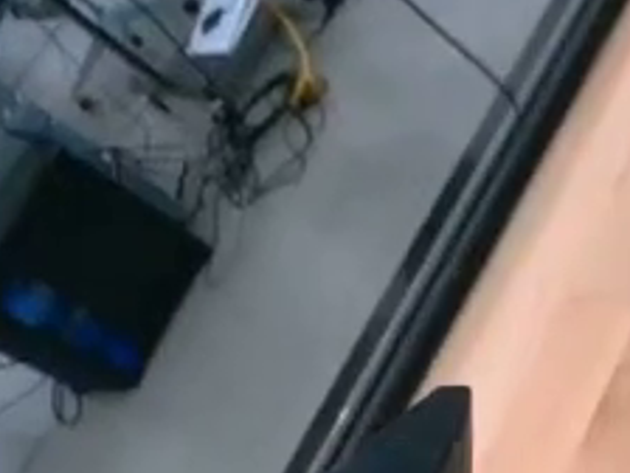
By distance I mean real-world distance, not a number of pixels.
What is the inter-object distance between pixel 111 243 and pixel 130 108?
3.472ft

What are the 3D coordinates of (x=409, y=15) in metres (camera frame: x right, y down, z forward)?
(0.281, -0.636, 2.667)

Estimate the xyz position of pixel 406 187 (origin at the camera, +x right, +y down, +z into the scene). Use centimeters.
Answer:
(22.5, -11.7, 219.7)

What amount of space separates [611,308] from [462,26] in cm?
213.9

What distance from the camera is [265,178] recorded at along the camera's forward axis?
269.9 cm

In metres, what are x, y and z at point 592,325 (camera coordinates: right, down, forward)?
(0.131, 0.042, 0.416)

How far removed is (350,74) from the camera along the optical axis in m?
2.697

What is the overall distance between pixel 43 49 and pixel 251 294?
162.5 centimetres

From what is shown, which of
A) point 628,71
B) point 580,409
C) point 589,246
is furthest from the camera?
point 628,71

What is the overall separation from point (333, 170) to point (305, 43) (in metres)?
0.660

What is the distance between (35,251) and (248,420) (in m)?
0.705

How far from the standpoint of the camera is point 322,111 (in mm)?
2692

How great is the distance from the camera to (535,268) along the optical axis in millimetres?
463

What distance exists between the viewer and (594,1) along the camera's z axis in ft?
1.741

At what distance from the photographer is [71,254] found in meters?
2.449

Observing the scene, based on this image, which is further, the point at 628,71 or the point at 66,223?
the point at 66,223

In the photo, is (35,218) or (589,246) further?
(35,218)

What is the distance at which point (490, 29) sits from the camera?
7.683 ft

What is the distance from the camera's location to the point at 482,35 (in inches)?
92.73

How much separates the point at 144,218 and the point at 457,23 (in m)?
0.978

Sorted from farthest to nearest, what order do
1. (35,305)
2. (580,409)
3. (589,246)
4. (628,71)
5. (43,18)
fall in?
1. (43,18)
2. (35,305)
3. (628,71)
4. (589,246)
5. (580,409)

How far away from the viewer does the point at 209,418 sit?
2225 mm
